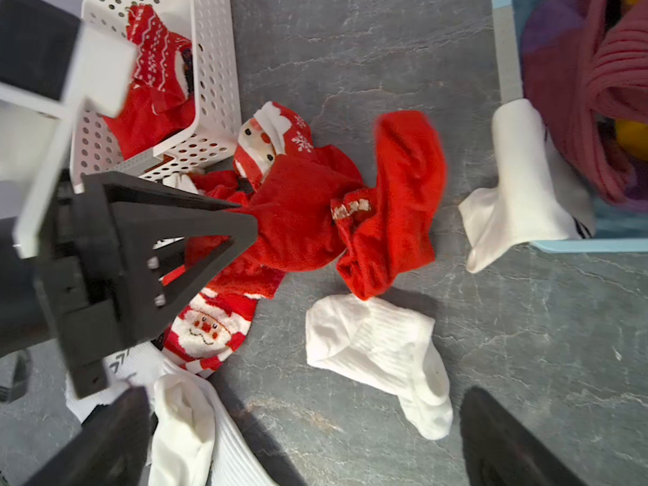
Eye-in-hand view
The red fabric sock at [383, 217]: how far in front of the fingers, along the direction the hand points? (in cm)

13.2 centimetres.

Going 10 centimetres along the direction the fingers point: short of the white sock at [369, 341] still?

Yes.

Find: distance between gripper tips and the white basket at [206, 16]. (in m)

0.423 metres.

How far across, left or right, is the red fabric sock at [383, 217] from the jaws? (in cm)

Right: 4.8 centimetres.

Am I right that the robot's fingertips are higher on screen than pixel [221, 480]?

Yes.

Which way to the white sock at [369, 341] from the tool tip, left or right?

Right.

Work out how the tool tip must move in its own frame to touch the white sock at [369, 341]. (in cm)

Right: 5.2 centimetres; down: 12.9 centimetres; forward: 14.9 centimetres.

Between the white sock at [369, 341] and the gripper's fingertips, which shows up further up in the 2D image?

The white sock at [369, 341].

